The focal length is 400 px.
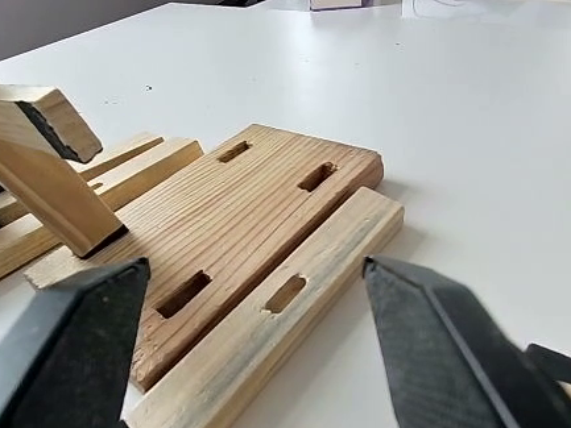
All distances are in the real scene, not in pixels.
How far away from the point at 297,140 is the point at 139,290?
24.7 centimetres

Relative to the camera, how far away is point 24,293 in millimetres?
268

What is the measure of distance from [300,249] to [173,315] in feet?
0.254

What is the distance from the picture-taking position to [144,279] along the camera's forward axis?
98 mm

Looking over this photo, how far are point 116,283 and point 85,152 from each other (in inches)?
3.66

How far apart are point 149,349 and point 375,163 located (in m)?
0.188

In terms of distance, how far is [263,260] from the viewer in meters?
0.217

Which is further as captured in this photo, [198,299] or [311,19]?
[311,19]

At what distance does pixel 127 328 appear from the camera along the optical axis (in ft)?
0.282

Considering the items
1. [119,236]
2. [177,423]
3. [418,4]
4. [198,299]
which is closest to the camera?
[177,423]

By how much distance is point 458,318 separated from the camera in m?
0.065

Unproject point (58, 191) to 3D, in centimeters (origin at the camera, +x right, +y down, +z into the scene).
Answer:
(-13.4, -1.3, 23.4)

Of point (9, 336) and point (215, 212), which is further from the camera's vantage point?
point (215, 212)

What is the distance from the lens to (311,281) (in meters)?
0.204

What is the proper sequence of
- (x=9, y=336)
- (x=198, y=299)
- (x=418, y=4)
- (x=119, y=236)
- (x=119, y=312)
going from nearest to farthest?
(x=9, y=336) → (x=119, y=312) → (x=198, y=299) → (x=119, y=236) → (x=418, y=4)

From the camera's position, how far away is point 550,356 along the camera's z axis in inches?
6.55

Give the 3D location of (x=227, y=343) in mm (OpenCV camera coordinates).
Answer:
(-27, 60, 180)

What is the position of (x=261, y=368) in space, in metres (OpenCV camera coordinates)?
(-0.010, 0.068, 0.171)

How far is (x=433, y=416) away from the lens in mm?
66

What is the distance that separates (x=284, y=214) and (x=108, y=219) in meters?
0.113

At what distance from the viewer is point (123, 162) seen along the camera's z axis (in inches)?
13.78

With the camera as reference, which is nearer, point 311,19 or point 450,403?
point 450,403

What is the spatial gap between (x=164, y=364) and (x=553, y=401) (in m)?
0.159
